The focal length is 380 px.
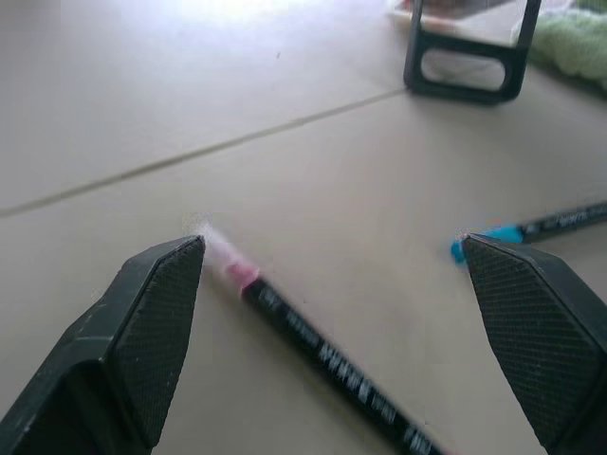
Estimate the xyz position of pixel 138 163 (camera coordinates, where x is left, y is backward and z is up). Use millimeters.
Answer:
(74, -171, 30)

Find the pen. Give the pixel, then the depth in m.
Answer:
[322,355], 0.125 m

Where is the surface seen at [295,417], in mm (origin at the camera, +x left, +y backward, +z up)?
(2, -111, -57)

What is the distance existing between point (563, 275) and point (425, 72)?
22.6cm

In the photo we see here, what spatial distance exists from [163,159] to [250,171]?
4.1cm

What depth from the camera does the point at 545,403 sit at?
0.216ft

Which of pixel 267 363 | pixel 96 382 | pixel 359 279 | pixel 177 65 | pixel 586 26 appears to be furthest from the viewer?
pixel 586 26

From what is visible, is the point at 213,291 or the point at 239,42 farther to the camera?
the point at 239,42

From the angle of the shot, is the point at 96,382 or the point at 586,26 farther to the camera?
the point at 586,26

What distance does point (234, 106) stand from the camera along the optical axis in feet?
0.69

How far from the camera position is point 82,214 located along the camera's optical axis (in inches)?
5.80

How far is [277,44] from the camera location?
265 mm

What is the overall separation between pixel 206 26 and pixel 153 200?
0.17m

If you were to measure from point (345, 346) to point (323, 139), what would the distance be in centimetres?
11.4

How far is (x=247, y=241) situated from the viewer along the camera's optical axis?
0.488ft

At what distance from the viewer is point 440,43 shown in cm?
24.2

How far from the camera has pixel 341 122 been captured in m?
0.21

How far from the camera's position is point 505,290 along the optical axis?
8.0cm
